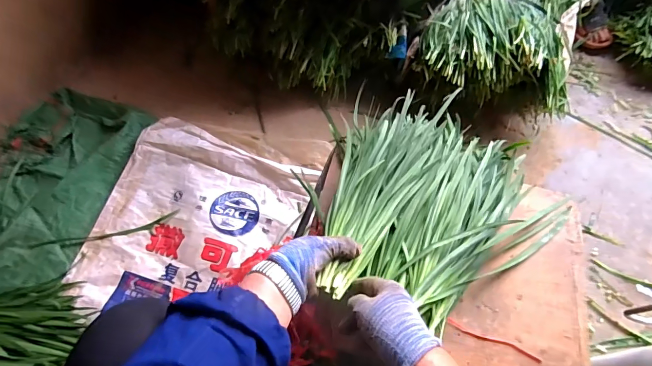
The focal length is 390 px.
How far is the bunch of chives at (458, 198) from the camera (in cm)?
62.8
